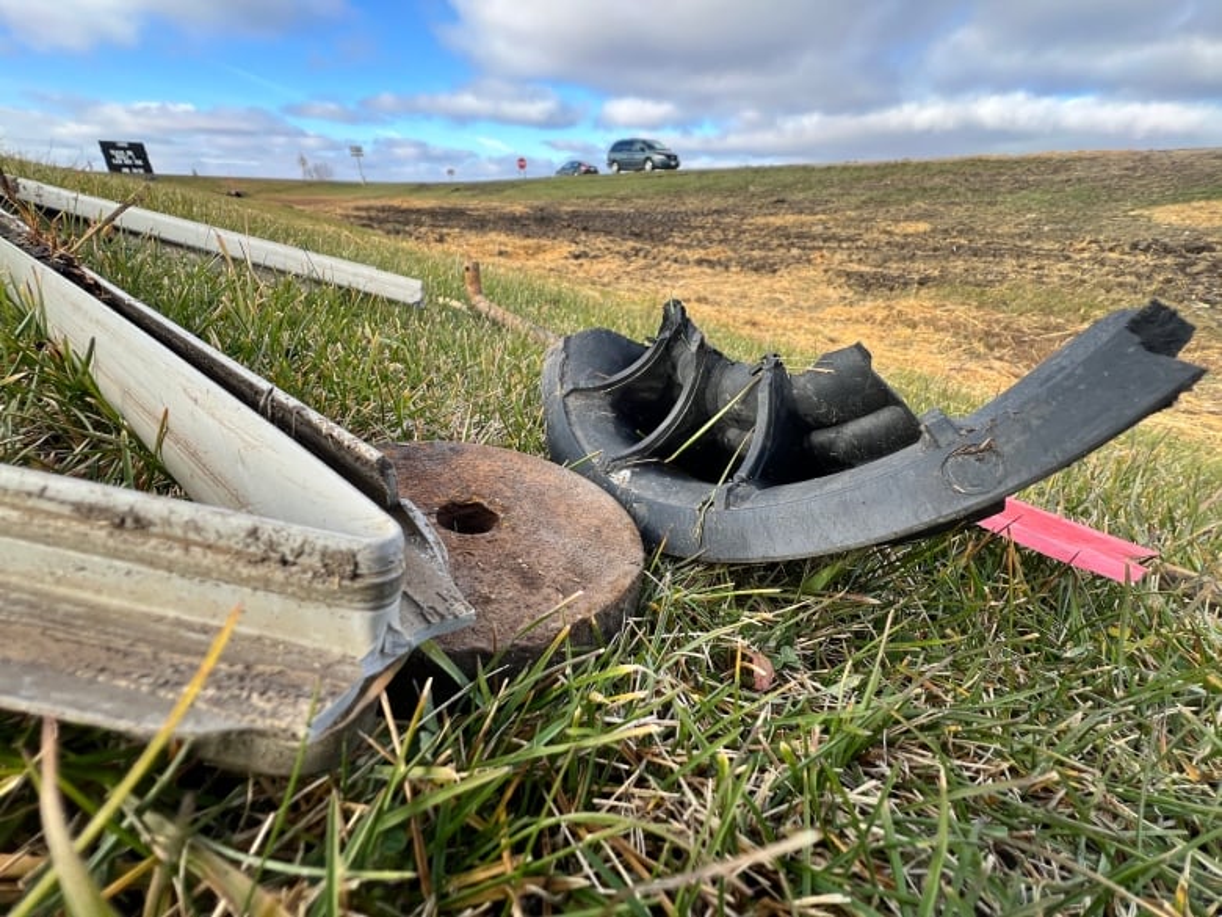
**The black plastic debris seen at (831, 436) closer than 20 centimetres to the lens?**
No.

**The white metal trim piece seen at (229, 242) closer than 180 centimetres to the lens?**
Yes.

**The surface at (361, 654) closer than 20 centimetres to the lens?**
No.

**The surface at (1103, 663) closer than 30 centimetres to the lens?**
No.

